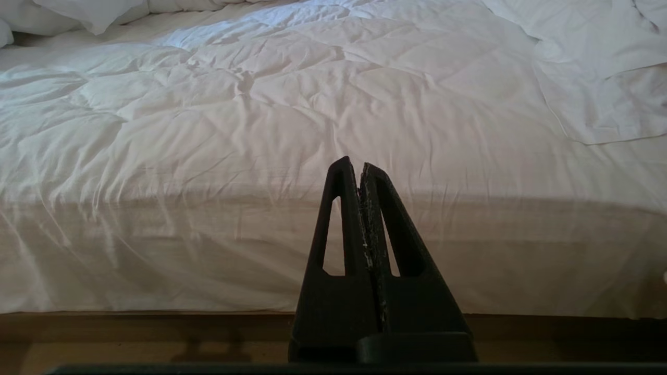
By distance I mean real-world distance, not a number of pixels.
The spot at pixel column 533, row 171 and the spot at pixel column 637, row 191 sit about 114 millimeters from each other.
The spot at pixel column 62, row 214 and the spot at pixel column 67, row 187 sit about 36 millimeters from each other.
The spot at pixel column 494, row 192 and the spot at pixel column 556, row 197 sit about 70 millimeters from each other.
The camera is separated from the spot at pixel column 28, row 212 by 426 millimeters.
